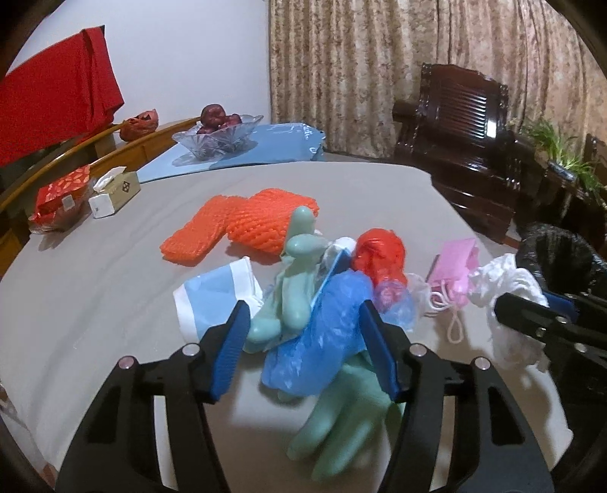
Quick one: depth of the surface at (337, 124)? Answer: roughly 202.8 cm
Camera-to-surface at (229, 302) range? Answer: roughly 17.6 cm
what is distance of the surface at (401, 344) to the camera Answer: roughly 8.0 cm
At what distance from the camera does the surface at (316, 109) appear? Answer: roughly 201.2 cm
